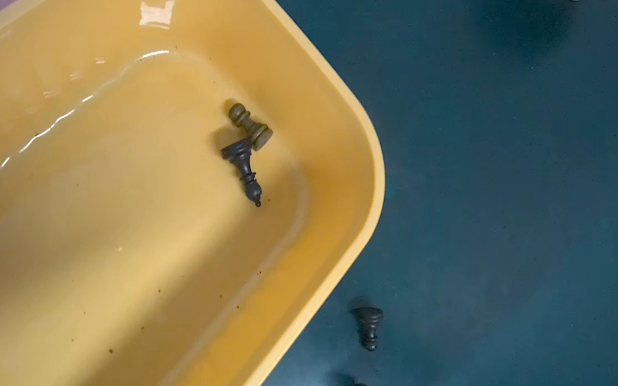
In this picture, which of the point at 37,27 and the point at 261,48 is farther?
the point at 261,48

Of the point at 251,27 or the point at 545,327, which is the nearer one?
the point at 251,27

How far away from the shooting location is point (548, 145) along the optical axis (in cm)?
33.9

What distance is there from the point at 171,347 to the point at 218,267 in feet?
0.15

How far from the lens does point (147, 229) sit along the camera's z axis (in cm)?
19.1

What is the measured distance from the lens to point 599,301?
0.32m

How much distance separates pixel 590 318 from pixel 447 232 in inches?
5.66

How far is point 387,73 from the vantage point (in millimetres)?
286

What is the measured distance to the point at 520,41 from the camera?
353mm

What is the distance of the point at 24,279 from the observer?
16.2 cm

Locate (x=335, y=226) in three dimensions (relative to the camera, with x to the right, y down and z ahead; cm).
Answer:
(1.2, 1.7, 19.4)

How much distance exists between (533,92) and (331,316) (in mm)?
253

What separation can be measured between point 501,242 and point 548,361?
0.289ft

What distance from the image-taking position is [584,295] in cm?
31.9

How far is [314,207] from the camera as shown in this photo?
0.22 metres

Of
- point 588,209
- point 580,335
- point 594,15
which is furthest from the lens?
point 594,15

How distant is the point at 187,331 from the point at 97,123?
11.5 centimetres

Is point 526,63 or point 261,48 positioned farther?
point 526,63

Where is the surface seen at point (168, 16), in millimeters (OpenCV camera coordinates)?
(-75, -86, 198)

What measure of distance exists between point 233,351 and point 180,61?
157 mm

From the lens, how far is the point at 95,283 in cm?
17.5

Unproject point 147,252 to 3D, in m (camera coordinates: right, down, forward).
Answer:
(-0.087, 0.030, 0.189)

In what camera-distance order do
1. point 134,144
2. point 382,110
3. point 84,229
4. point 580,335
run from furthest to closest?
point 580,335 → point 382,110 → point 134,144 → point 84,229
